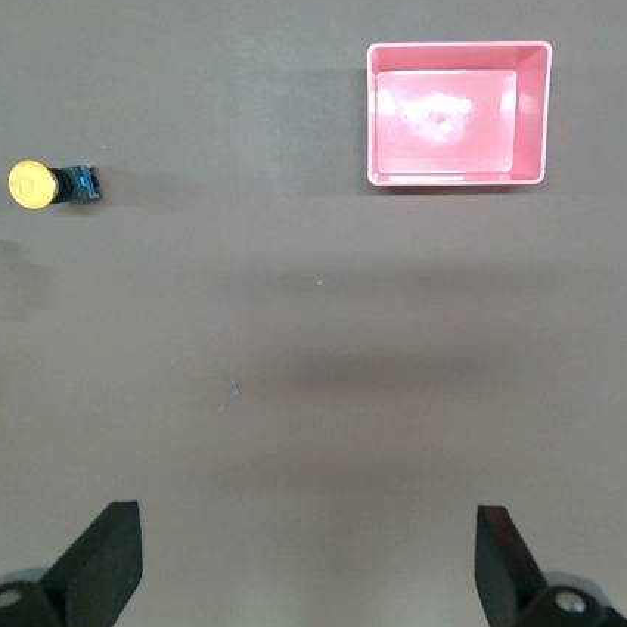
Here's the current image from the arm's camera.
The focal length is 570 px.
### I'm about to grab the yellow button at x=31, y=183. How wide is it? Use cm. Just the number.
3.8

